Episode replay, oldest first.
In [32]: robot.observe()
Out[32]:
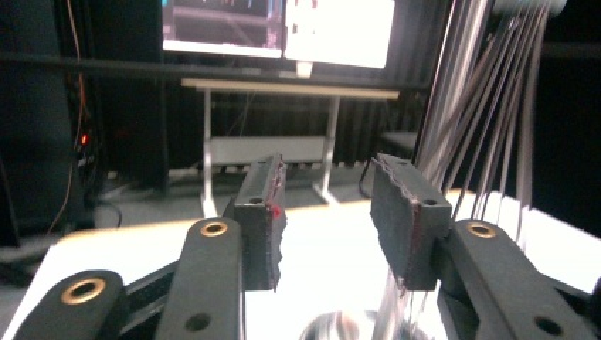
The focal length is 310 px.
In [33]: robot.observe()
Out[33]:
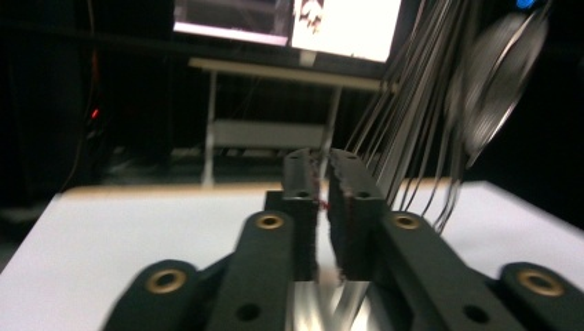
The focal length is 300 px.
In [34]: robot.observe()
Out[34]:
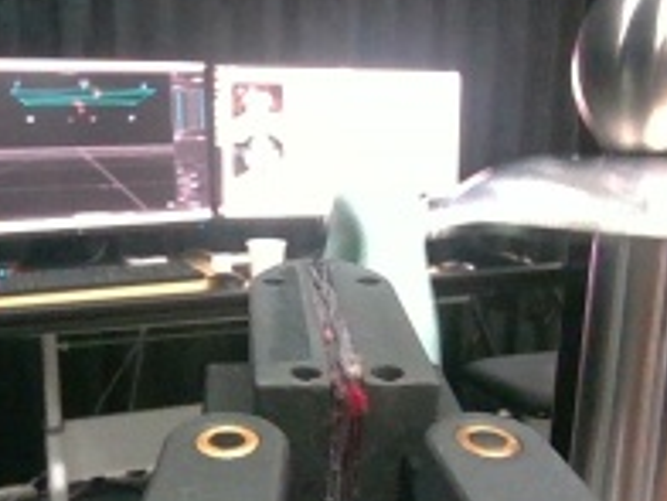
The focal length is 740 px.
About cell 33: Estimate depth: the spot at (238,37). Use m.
1.50 meters.
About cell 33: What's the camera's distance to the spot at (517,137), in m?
1.27 meters.
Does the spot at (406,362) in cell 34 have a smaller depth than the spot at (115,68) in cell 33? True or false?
True.
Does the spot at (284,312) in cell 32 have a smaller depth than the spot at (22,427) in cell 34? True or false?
True.
